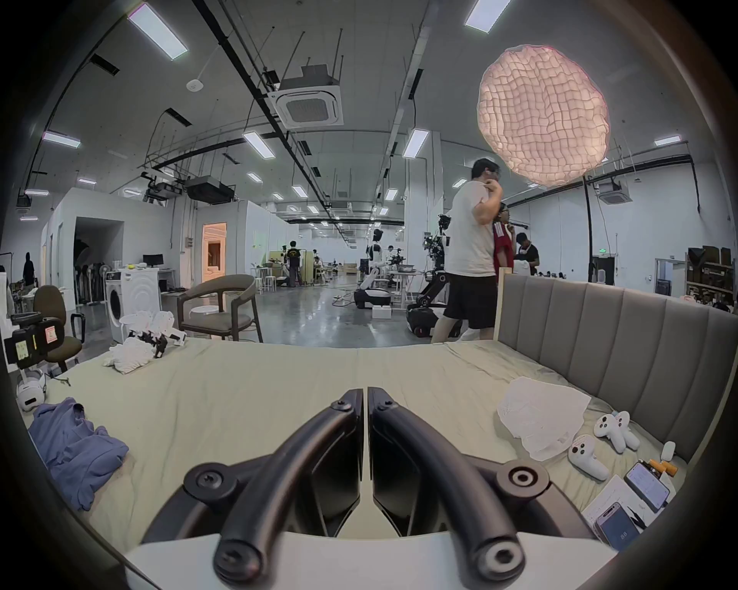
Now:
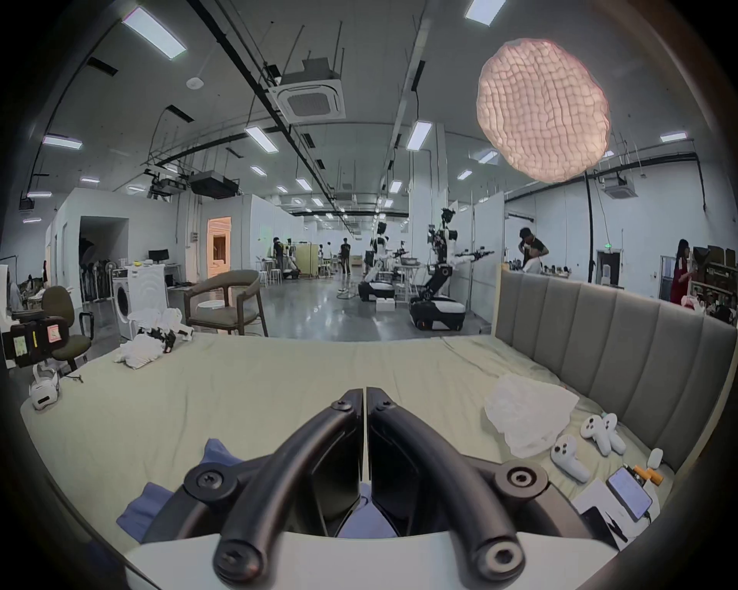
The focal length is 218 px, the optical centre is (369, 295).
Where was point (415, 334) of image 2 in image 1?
[413, 341]
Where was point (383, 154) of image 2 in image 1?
[379, 162]
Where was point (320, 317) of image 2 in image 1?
[314, 324]
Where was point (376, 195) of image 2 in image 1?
[371, 203]
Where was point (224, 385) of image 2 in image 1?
[218, 392]
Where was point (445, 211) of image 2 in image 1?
[442, 217]
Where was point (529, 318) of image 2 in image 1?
[533, 320]
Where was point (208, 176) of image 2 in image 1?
[205, 181]
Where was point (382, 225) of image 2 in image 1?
[378, 232]
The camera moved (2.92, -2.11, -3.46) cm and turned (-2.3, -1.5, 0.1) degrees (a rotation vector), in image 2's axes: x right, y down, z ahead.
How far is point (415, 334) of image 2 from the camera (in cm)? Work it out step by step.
In image 1: (413, 341)
Lens distortion: small
Corrected for the turn = (413, 341) rotated by (2.3, 1.5, -0.1) degrees = (419, 332)
Shift in x = 419 - 415 = 4 px, too small to triangulate
Depth ≈ 248.5 cm
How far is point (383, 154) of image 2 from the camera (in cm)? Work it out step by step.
In image 1: (379, 162)
Lens distortion: too large to triangulate
Depth ≈ 640.7 cm
